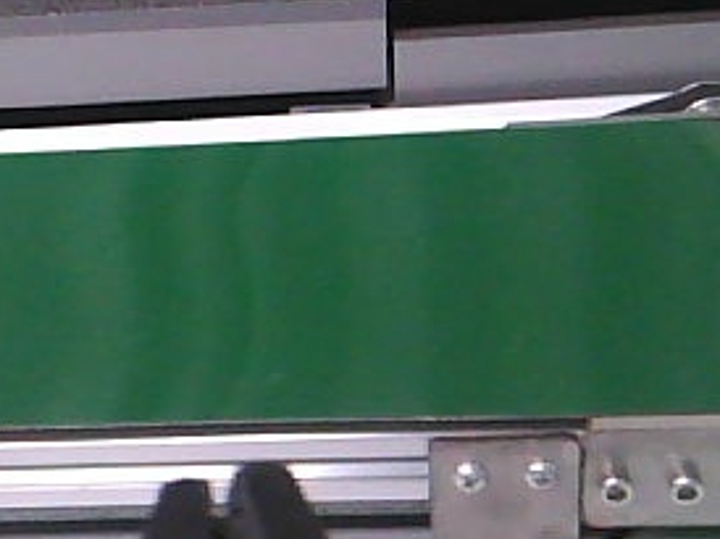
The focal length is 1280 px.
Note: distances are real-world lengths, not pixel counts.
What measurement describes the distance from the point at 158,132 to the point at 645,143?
26.2 centimetres

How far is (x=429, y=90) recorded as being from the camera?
0.600 metres

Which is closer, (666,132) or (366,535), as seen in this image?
(366,535)

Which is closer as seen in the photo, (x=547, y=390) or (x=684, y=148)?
(x=547, y=390)

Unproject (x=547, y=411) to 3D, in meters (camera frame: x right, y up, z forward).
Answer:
(0.041, -0.031, 0.293)

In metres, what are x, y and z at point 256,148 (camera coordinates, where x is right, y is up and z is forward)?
(-0.033, 0.039, 0.410)

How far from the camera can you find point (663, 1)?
581 millimetres

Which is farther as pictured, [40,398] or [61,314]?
[61,314]

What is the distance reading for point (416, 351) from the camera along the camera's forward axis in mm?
315

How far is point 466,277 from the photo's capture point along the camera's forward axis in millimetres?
342

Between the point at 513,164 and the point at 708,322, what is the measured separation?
0.094 m

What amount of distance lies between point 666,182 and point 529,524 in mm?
126

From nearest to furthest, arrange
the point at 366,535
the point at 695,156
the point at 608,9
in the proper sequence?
the point at 366,535 < the point at 695,156 < the point at 608,9

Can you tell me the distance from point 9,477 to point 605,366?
142 mm

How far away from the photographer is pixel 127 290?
1.129 ft

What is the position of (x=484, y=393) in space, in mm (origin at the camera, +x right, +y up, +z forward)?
(28, -28, 300)

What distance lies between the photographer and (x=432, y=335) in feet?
1.050

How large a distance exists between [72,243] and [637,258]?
157mm

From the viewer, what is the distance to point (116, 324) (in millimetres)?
331

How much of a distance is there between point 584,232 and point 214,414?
0.121m

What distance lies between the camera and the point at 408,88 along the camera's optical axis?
1.969 ft

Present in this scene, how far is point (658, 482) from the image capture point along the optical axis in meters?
0.290

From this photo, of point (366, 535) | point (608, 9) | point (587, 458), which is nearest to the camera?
point (587, 458)
